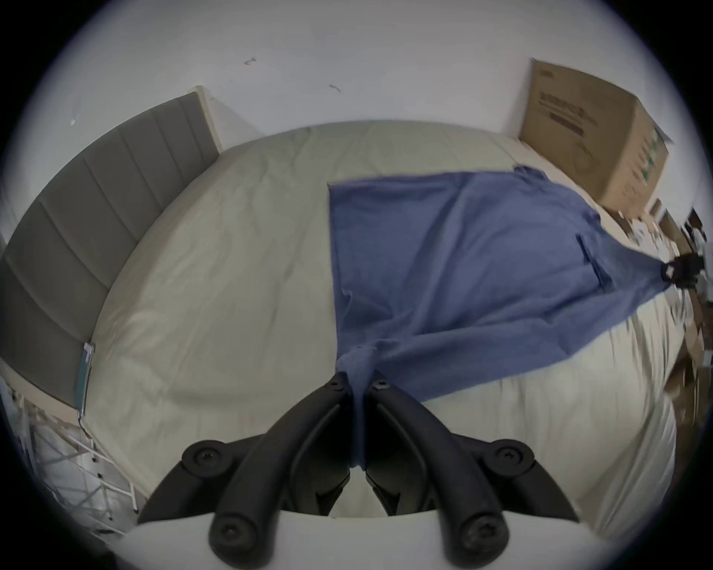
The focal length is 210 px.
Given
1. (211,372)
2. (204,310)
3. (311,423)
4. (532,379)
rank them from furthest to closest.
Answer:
(204,310) > (211,372) > (532,379) > (311,423)

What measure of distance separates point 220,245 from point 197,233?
0.10 meters

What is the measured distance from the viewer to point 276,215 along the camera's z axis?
0.32 metres

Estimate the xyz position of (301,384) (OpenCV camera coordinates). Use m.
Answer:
(-0.048, 0.086, 0.169)

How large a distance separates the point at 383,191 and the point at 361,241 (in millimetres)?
109

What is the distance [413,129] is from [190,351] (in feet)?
2.79

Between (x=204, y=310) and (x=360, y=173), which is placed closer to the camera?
(x=204, y=310)

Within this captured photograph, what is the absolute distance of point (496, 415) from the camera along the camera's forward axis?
0.14m

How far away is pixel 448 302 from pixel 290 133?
89.0cm

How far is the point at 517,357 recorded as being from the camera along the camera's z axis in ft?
0.49

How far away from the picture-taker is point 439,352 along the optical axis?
0.511 ft

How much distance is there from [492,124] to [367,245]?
1.07 meters

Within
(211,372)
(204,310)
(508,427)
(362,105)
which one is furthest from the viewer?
(362,105)

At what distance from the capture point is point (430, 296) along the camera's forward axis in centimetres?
20.1

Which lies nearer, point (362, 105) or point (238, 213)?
point (238, 213)

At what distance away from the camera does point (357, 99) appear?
0.66 metres

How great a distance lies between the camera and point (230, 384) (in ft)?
0.55

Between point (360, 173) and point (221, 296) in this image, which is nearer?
point (221, 296)

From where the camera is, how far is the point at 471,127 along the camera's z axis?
71.3 centimetres

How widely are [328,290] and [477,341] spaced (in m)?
0.16

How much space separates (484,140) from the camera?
569 mm

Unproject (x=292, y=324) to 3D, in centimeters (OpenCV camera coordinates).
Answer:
(-6.5, 3.9, 20.4)

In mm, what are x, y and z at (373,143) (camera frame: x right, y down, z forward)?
(45, -393, 498)
